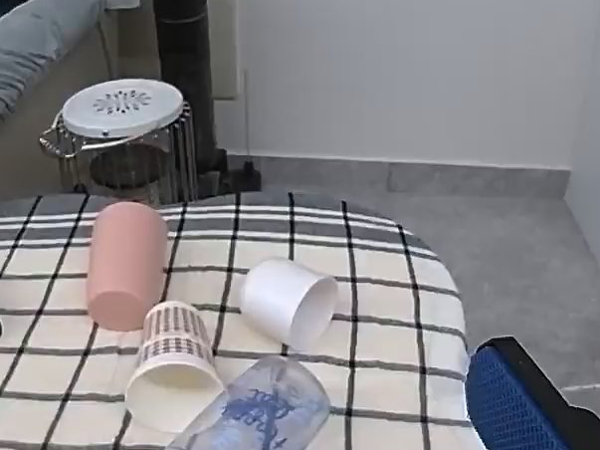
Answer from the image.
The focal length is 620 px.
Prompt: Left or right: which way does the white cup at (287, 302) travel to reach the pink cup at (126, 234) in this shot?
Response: left

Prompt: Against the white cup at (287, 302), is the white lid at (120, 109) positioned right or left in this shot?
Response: left

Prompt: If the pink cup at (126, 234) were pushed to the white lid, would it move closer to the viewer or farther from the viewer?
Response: farther

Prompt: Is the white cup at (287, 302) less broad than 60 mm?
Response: no

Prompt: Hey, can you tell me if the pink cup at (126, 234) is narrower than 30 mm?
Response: no

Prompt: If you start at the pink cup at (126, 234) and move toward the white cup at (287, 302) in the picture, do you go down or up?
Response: down

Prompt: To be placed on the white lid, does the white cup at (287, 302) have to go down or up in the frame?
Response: up

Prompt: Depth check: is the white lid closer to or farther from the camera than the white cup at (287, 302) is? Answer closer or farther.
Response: farther

